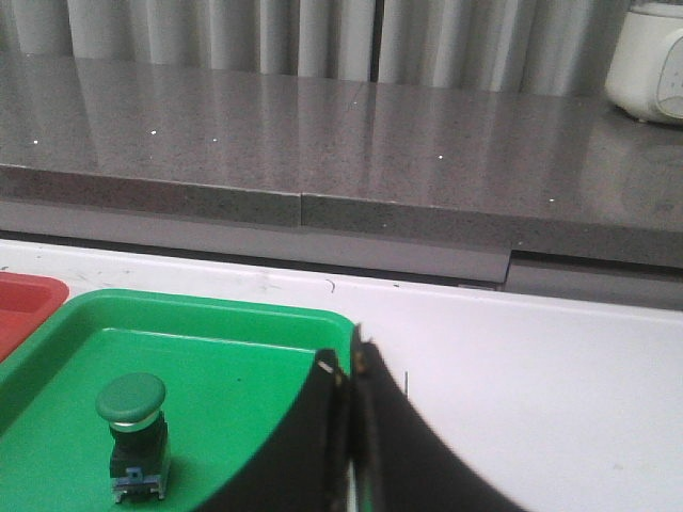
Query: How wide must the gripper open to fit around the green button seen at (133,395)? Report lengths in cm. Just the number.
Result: 3.6
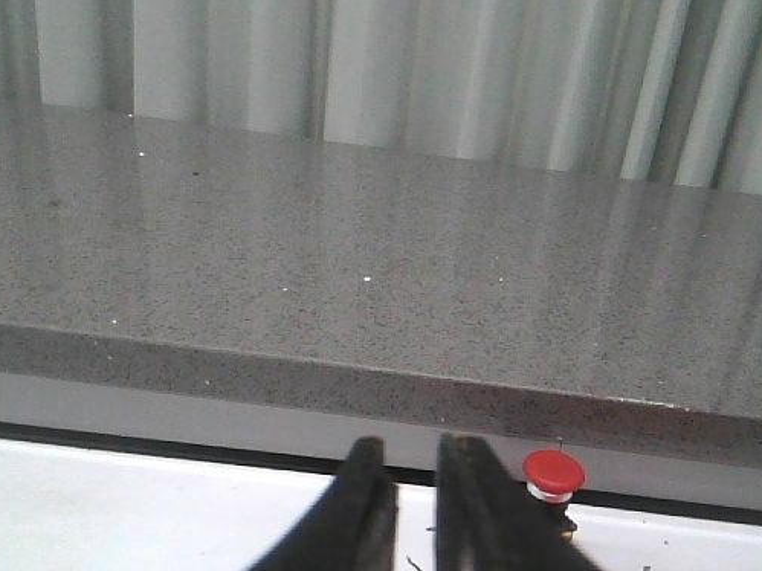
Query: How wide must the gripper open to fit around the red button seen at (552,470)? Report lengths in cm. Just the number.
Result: 3.6
